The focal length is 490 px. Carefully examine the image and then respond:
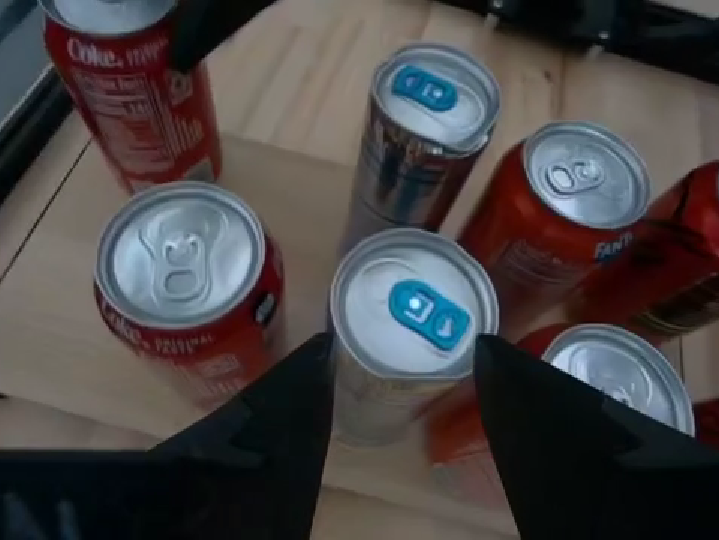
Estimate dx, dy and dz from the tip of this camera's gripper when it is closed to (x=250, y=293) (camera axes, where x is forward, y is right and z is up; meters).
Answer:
(0.054, -0.048, 0.012)

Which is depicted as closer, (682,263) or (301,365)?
(301,365)

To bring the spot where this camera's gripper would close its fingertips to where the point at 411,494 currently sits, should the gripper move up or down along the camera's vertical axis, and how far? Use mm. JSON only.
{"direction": "down", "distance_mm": 98}

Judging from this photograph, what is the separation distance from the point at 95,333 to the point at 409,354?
20.8 centimetres

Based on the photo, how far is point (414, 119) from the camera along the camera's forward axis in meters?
0.189

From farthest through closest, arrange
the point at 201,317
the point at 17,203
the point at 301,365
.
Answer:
1. the point at 17,203
2. the point at 201,317
3. the point at 301,365

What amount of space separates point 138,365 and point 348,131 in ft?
0.810

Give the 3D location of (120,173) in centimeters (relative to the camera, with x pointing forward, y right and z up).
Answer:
(27.3, -13.4, 5.4)

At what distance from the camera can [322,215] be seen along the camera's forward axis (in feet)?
1.064

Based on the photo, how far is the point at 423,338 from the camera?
0.486 feet

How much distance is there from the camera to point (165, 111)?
0.231 metres

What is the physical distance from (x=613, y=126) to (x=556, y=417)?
457 millimetres

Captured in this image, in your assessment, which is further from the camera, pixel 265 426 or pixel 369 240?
pixel 369 240

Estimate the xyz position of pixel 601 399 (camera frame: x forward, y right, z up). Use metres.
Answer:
(0.072, 0.036, -0.020)

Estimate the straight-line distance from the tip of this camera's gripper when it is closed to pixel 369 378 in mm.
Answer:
40

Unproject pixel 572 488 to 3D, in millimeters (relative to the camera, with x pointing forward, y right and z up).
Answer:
(66, 30, -30)

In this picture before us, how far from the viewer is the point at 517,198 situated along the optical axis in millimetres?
197

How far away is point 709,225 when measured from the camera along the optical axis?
20.2 cm

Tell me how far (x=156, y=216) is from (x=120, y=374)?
133 mm

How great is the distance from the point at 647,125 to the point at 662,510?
1.632ft

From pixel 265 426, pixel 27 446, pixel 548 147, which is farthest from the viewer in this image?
pixel 27 446

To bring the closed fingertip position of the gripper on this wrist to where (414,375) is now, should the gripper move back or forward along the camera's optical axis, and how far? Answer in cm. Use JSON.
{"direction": "forward", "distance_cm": 3.3}

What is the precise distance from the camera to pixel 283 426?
0.211ft

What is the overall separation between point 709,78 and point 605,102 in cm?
13.3

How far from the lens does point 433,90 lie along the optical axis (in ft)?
0.637

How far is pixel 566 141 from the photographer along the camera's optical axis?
7.98 inches

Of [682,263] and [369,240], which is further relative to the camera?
[682,263]
